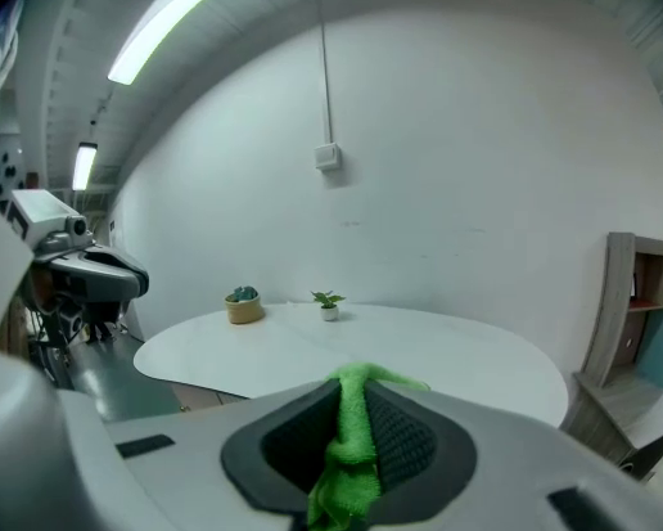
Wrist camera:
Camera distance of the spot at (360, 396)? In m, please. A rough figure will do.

Roughly 0.10 m.

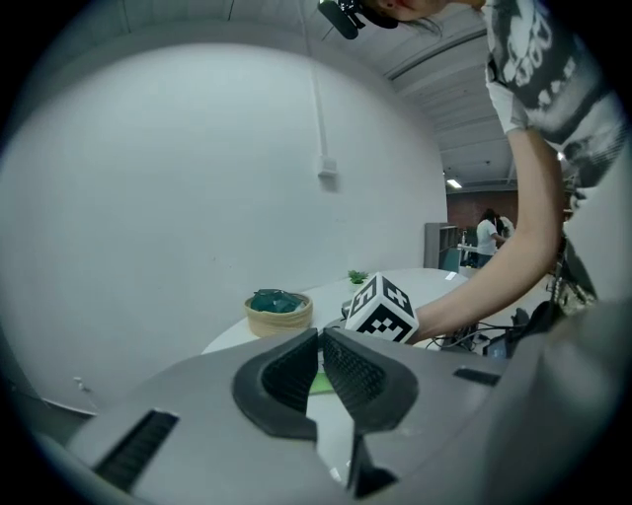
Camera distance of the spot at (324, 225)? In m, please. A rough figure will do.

Roughly 0.71 m.

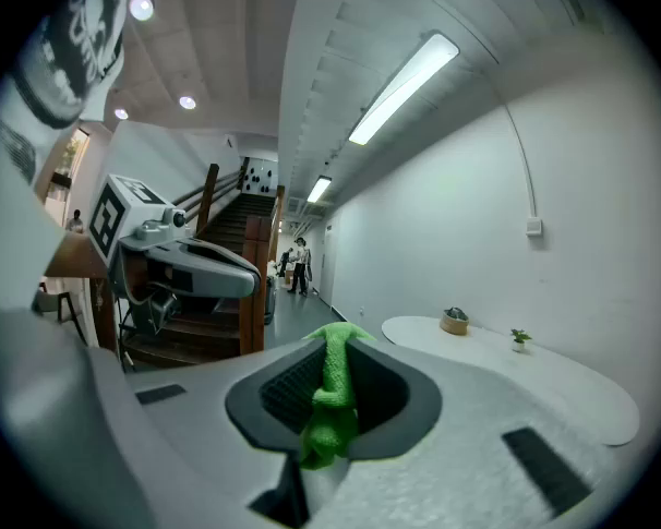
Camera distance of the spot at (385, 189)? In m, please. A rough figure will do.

Roughly 1.87 m.

